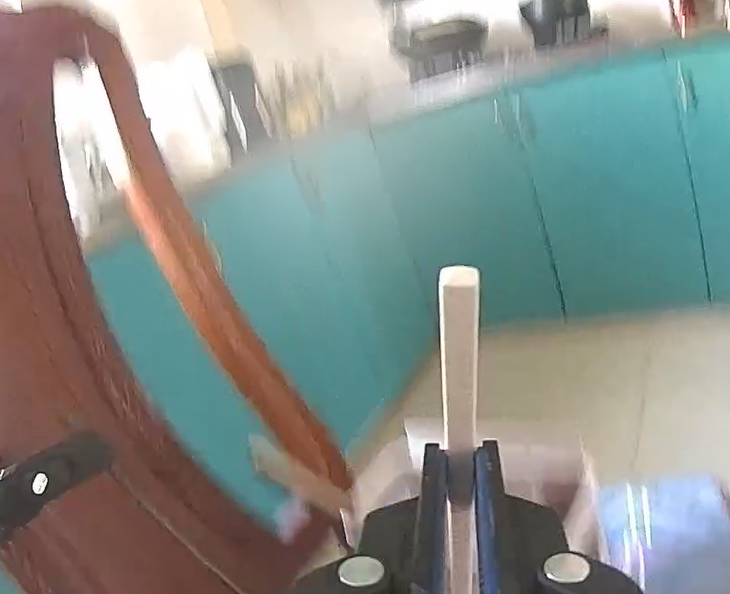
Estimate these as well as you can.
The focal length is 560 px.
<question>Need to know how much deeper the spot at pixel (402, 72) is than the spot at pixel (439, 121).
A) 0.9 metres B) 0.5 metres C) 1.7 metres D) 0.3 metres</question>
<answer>B</answer>
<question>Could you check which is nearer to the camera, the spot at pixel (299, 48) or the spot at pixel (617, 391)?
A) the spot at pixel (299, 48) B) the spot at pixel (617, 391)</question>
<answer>B</answer>
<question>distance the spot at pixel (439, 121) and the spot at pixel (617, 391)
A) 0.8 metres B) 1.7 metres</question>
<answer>A</answer>
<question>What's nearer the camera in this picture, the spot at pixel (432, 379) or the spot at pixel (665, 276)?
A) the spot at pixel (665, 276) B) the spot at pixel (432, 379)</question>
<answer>A</answer>
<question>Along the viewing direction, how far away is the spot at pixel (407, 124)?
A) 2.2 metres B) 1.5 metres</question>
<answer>B</answer>
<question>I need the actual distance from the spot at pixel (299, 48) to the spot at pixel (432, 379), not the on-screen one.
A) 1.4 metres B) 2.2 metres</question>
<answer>A</answer>
